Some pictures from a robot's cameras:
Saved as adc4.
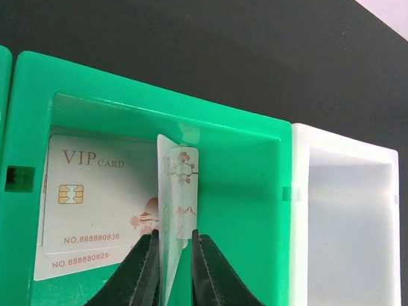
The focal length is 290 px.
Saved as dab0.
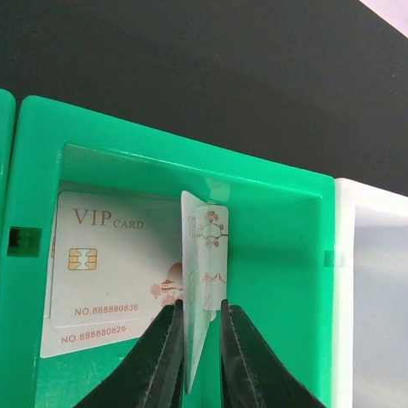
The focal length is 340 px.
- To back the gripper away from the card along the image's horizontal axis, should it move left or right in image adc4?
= right
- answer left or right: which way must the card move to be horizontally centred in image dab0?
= right
